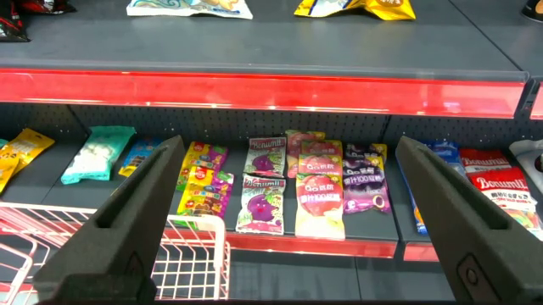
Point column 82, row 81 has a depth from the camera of 32.6 centimeters.
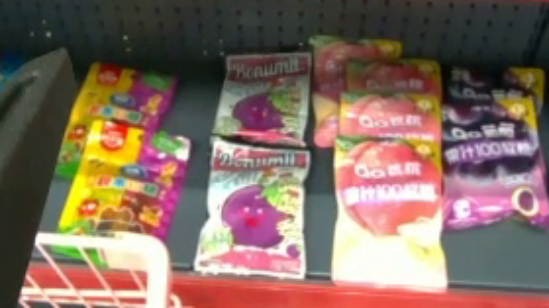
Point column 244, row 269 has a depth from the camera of 62.5 centimeters.
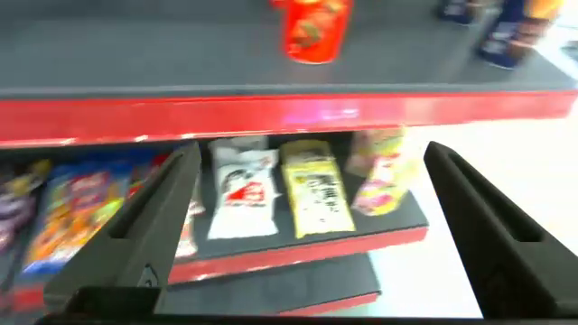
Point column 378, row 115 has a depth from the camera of 33.8 centimeters.
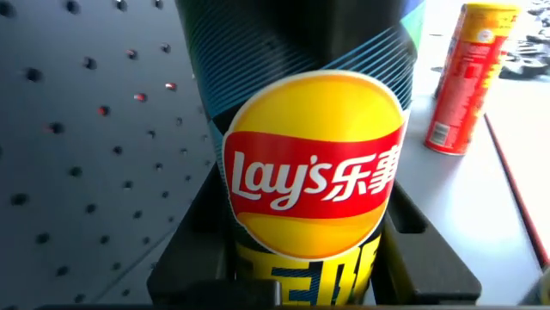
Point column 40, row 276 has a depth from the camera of 15.3 centimeters.
